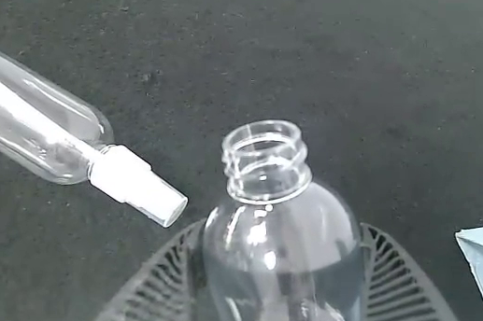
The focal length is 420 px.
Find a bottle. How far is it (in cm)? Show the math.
Pixel: (49, 132)
Endpoints: (59, 183), (100, 113)
Span in the image = sqrt((100 - 59)**2 + (183 - 113)**2) = 81 px
Real span ~ 3.8 cm
Depth = focal length * real span / span in the image = 420 * 3.8 / 81 = 19.7 cm
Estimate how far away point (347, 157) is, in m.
0.232
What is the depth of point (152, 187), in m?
0.196
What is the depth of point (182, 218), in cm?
20.8
